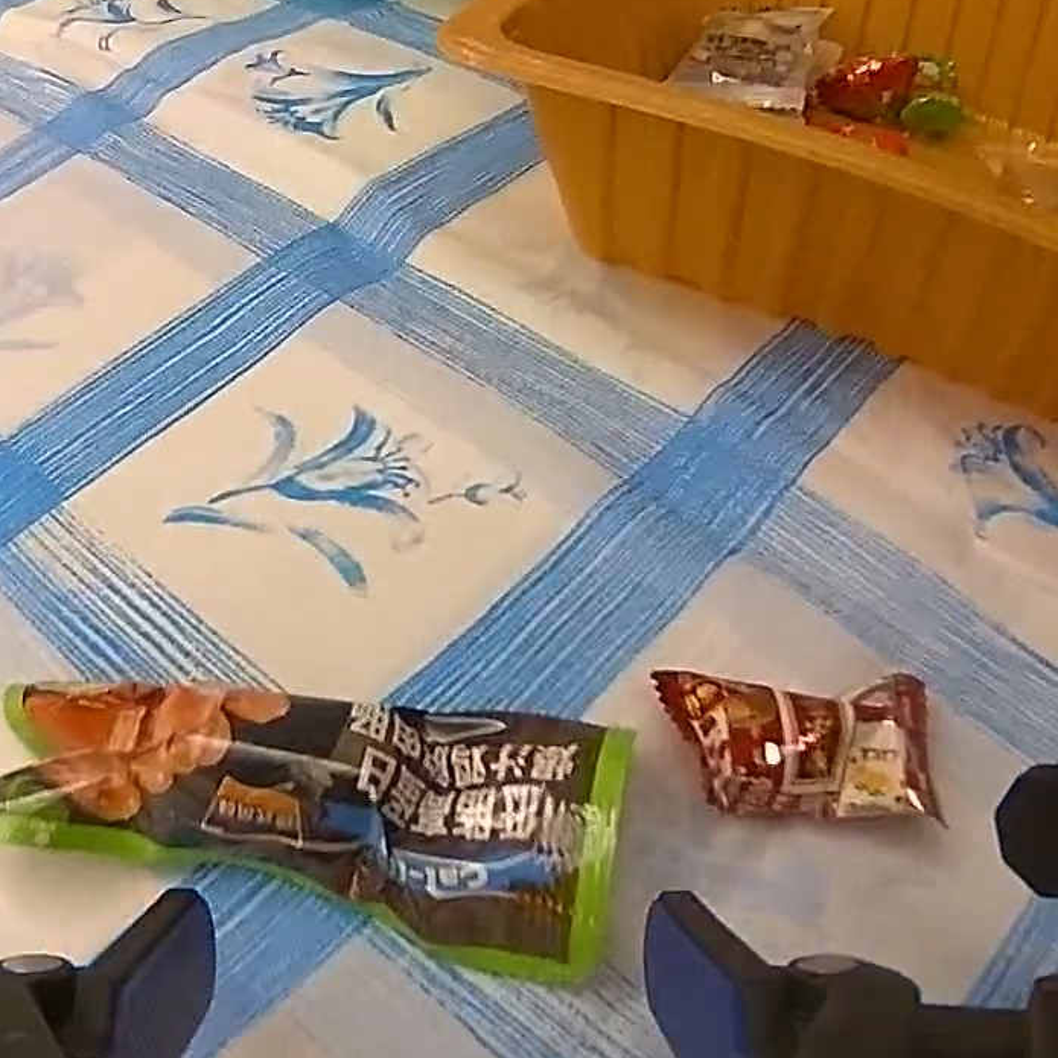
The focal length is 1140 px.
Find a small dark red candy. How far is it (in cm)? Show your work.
Position in the image: (769, 748)
Edge pixels: (796, 814), (798, 692)
Span in pixels = √((798 - 796)² + (814 - 692)²) = 122 px
Actual span ≈ 2.1 cm
Distance from the camera = focal length · actual span / span in pixels = 1140 · 2.1 / 122 = 19.6 cm
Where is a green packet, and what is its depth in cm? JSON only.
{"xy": [465, 830], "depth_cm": 17.8}
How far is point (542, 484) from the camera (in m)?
0.242
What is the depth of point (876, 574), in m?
0.226
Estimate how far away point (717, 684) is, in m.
0.201
